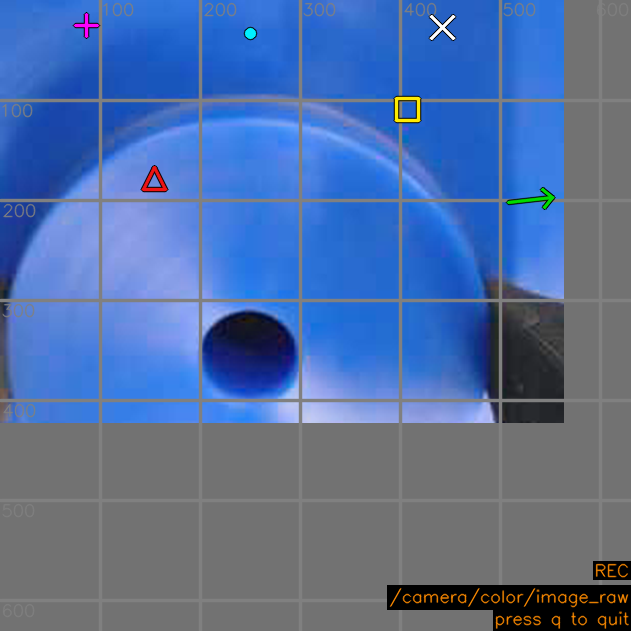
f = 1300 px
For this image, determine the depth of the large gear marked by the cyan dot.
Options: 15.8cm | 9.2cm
15.8cm
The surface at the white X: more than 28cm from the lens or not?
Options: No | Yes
No
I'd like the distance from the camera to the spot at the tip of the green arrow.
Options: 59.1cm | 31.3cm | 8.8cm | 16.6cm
16.6cm
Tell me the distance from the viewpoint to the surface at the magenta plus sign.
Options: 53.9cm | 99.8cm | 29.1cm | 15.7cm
15.7cm
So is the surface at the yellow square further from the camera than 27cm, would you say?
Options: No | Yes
No
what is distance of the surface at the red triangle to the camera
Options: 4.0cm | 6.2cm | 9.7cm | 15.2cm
15.2cm
